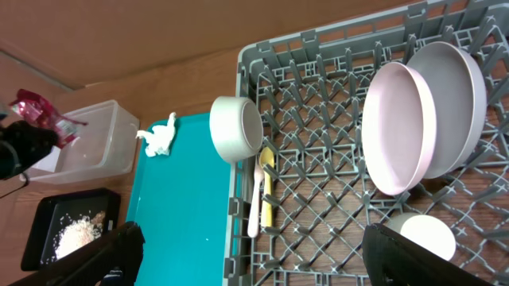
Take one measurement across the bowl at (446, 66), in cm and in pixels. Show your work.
Real span ≈ 15.5 cm
Edges: (441, 42), (459, 164)
Apparent span = sqrt((459 - 441)^2 + (164 - 42)^2) = 123 px
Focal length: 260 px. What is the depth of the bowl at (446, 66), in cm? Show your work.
Depth = focal length * real span / apparent span = 260 * 15.5 / 123 = 32.8 cm
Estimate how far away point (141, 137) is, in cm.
68.2
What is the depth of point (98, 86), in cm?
90.5
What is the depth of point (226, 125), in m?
0.398
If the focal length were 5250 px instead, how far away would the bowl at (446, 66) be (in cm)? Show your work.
Depth = focal length * real span / apparent span = 5250 * 15.5 / 123 = 661.6 cm
